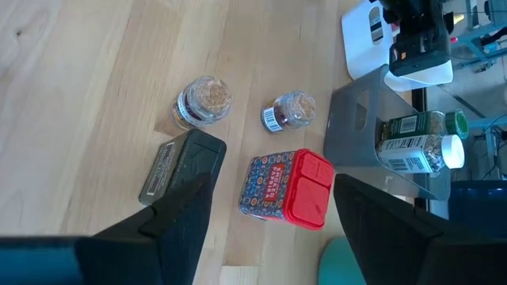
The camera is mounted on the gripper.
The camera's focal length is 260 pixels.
Taken left-right from the claw, the red-lidded tin located at column 285, row 186 is located 1.9 cm to the right.
In this image, the black pepper tin located at column 171, row 171 sits on the gripper's left.
To point straight at the red-lidded tin located at column 285, row 186, the robot's hand shifts in its camera picture down.
